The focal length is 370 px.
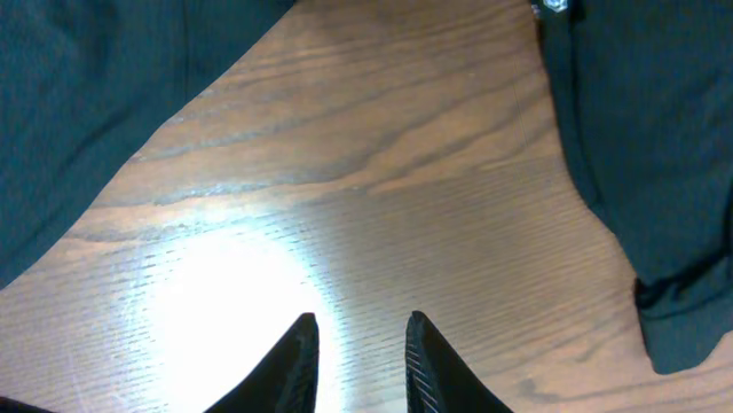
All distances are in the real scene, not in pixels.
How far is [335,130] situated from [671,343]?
0.998ft

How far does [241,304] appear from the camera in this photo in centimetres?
23.9

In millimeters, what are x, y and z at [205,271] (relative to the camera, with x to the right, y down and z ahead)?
(-98, 41, 229)

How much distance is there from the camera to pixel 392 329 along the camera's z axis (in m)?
0.264

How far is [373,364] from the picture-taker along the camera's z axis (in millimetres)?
268

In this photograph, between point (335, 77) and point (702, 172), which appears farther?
point (702, 172)

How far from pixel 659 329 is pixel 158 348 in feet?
1.180

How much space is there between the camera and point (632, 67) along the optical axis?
0.226 m

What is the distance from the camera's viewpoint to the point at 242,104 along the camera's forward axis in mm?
209

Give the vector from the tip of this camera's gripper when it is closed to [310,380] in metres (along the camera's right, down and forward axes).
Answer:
(-0.011, 0.004, -0.013)

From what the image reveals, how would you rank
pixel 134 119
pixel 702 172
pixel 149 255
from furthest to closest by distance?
1. pixel 702 172
2. pixel 149 255
3. pixel 134 119

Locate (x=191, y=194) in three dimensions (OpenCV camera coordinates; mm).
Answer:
(-100, -6, 217)

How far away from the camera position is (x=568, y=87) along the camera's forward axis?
23.4cm

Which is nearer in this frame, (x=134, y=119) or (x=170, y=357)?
(x=134, y=119)

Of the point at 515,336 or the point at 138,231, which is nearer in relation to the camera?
the point at 138,231

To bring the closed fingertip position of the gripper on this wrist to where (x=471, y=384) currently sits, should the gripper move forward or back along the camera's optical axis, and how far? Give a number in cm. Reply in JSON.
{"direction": "back", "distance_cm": 3.5}

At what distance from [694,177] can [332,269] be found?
0.855 feet

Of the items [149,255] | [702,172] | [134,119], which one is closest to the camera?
[134,119]

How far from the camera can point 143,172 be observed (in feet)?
0.685

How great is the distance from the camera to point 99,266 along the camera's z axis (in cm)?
21.7

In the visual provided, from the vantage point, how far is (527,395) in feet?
0.992

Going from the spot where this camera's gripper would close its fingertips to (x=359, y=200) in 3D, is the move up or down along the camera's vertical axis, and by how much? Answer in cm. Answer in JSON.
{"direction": "up", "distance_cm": 3.8}

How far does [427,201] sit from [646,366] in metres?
0.260

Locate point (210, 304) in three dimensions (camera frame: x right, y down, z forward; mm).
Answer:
(-97, 63, 235)

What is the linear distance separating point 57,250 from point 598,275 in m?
0.366

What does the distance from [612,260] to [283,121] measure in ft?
0.866

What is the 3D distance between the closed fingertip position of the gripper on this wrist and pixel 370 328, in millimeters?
174
